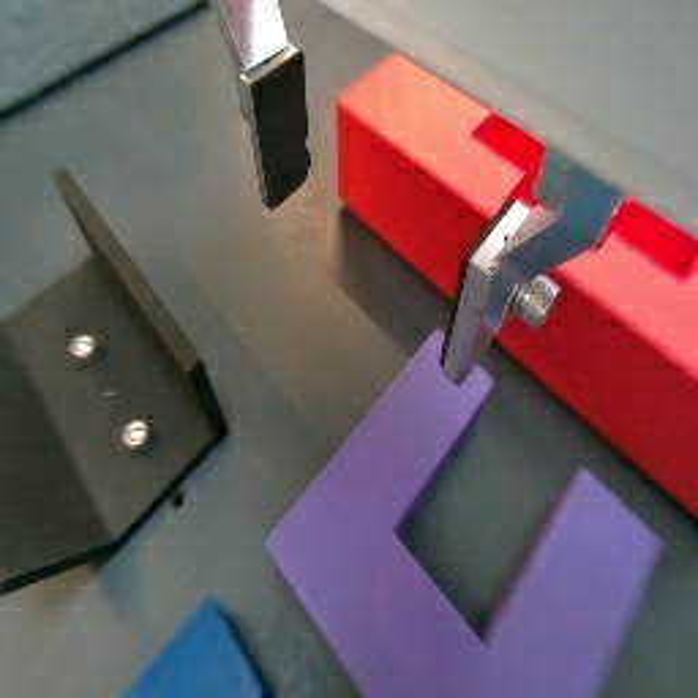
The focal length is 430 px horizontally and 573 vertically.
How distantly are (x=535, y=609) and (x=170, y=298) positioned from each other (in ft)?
0.667

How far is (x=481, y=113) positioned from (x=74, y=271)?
0.227 m

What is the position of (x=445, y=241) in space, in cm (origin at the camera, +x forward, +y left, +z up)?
(21.0, -5.2, 4.0)

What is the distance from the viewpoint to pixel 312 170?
10.95 inches

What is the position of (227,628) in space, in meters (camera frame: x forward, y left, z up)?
(0.138, 0.037, -0.069)

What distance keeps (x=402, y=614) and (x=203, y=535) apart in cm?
8.8

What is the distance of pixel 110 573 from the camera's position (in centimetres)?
17.3

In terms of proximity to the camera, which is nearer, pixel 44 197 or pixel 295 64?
pixel 295 64

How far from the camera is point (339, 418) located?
7.95 inches

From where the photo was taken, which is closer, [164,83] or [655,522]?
[655,522]

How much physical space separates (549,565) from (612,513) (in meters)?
0.029

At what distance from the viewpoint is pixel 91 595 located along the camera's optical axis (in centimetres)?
17.0

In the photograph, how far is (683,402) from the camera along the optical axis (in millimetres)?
157

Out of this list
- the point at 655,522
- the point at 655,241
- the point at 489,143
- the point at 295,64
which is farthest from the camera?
the point at 489,143

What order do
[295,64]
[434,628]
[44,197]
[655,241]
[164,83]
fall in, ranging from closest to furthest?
[434,628]
[295,64]
[655,241]
[44,197]
[164,83]

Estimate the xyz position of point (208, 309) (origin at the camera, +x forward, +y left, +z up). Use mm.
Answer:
(230, 72, 16)

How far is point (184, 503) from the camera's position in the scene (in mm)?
185

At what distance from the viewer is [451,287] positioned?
22.3 centimetres

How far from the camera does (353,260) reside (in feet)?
0.802

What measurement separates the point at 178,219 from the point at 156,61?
14.3 cm

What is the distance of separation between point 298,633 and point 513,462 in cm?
10.8

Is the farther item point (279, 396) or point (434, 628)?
point (279, 396)

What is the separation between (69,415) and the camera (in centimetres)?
19.7
